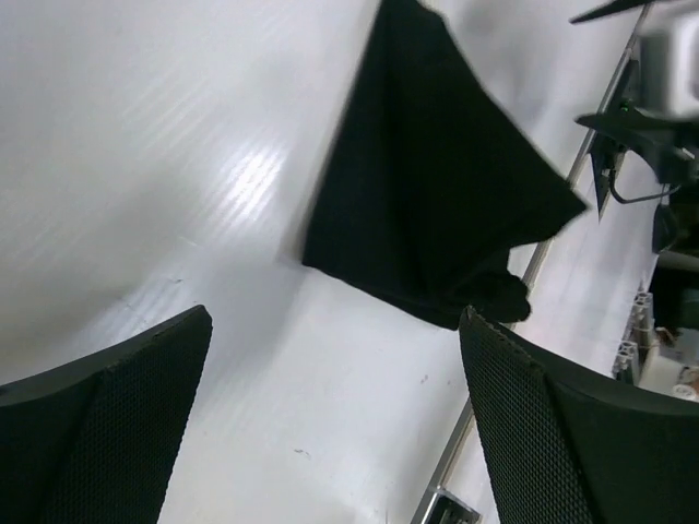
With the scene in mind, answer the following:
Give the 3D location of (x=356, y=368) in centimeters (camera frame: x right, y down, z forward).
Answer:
(0.4, 6.3, 26.3)

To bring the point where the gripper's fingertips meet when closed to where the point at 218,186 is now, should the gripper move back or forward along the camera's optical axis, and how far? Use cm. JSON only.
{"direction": "forward", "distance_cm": 3.0}

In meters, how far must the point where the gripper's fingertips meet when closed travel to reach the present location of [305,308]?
0.077

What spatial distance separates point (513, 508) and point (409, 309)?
0.191m

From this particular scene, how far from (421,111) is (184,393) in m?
0.194

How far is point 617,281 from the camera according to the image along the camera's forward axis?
2.393ft

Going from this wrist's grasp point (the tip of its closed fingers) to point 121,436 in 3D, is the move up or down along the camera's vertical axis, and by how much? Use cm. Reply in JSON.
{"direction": "down", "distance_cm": 2.0}

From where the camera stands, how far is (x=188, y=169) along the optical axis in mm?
169

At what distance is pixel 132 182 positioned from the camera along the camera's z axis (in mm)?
155

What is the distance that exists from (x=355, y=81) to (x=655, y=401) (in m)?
0.200

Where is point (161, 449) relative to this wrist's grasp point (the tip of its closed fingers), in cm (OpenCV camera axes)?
(-4.3, 3.1, -3.9)

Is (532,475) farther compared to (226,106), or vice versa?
(226,106)

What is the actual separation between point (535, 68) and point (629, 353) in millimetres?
691

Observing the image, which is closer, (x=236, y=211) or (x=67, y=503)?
(x=67, y=503)

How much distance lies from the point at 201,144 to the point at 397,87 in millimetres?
119

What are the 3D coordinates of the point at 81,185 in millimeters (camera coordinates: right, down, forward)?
(-90, -27, 143)

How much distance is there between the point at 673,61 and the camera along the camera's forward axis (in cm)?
17.2

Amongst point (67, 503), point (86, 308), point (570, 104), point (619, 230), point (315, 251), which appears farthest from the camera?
point (619, 230)

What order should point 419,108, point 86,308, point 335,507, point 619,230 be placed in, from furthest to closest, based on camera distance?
point 619,230
point 335,507
point 419,108
point 86,308

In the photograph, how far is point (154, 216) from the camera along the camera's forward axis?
16.2 cm

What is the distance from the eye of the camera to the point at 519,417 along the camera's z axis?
95 mm

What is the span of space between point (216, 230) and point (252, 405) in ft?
0.291

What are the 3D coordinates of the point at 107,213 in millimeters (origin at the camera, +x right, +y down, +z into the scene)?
(-85, -19, 150)

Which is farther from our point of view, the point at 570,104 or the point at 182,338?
the point at 570,104

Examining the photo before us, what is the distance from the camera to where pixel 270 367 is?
0.704ft

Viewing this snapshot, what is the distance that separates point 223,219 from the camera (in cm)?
18.3

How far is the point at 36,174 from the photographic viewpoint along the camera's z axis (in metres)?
0.134
